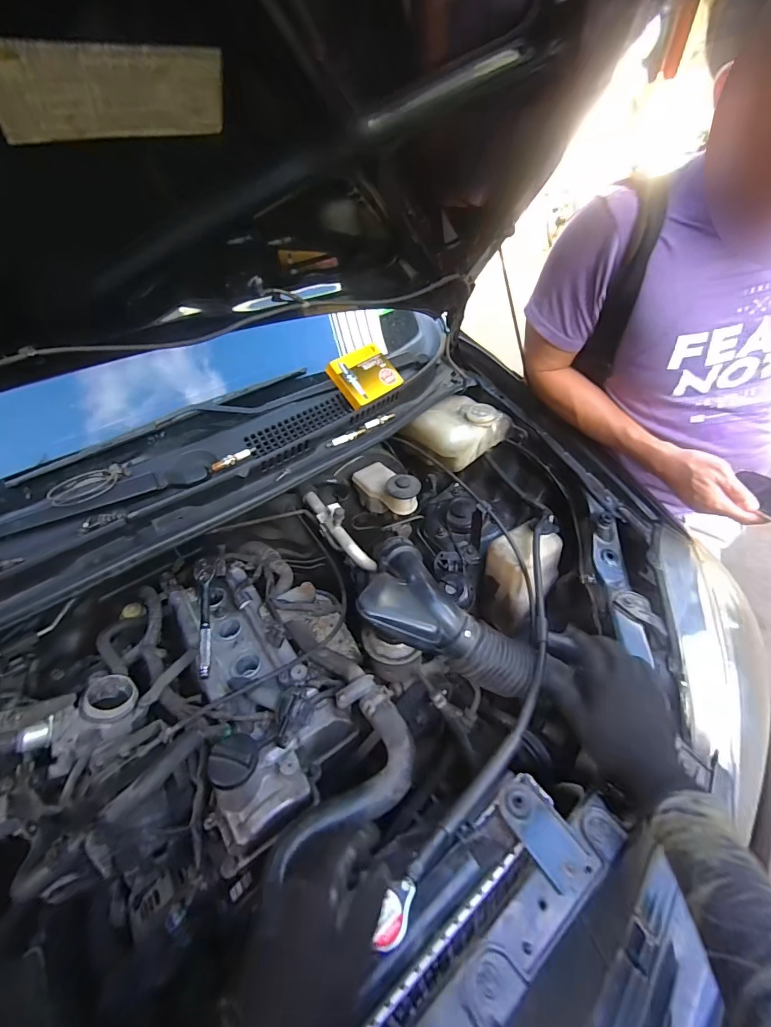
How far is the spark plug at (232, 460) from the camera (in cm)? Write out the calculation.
Endpoints: (211, 471), (253, 450)
Actual size ≈ 7.0 cm
Size in pixels = √((253 - 211)² + (471 - 450)²) = 47 px
Focal length ≈ 430 px
Distance = focal length × actual size / size in pixels = 430 × 7.0 / 47 = 64.0 cm
